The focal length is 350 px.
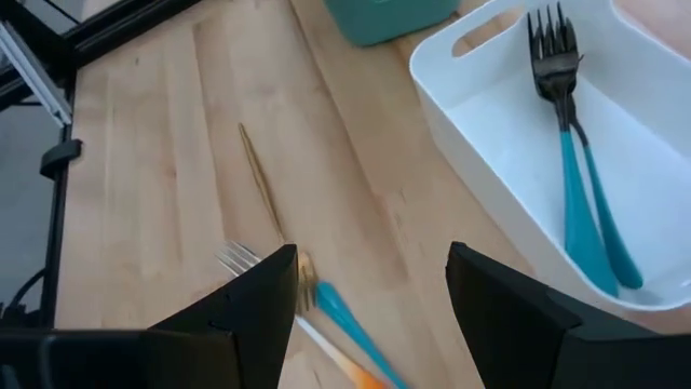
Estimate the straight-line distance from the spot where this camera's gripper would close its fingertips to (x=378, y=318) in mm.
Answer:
157

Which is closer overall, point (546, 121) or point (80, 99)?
point (546, 121)

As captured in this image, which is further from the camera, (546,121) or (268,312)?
(546,121)

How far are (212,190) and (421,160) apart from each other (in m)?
0.202

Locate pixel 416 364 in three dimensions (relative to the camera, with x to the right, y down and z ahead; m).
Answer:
(0.048, 0.111, 0.231)

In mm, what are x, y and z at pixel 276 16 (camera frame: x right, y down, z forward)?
(-82, -220, 424)

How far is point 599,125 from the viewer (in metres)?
0.255

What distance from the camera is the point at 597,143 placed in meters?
0.251

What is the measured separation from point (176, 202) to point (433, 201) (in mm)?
250

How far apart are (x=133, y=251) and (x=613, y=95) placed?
435 mm

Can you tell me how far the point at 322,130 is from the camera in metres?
0.333

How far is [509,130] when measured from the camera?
275 millimetres

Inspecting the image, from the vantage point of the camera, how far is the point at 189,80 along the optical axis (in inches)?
16.71

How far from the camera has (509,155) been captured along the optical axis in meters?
0.267

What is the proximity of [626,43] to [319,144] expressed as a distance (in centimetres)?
23.7

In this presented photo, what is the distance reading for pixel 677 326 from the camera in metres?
0.199

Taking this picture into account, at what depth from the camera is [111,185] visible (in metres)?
0.390

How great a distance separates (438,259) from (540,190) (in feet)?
0.289

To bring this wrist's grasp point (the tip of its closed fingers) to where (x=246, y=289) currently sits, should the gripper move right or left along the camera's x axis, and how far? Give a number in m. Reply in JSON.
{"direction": "left", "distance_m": 0.031}

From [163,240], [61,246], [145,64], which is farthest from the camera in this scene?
[145,64]

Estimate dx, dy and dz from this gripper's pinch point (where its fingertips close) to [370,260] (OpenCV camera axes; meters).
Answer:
(0.010, 0.030, 0.159)

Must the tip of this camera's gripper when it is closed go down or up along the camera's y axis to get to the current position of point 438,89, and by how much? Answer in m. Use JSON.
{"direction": "up", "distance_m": 0.101}

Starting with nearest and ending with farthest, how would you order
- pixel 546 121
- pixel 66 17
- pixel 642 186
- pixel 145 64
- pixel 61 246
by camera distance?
pixel 642 186, pixel 546 121, pixel 61 246, pixel 145 64, pixel 66 17

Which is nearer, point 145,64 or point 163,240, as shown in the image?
point 163,240

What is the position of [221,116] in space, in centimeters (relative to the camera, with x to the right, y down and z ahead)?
(-13.4, -8.9, 38.2)

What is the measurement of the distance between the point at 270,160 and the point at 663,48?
0.975 feet

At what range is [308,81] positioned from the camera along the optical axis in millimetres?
364
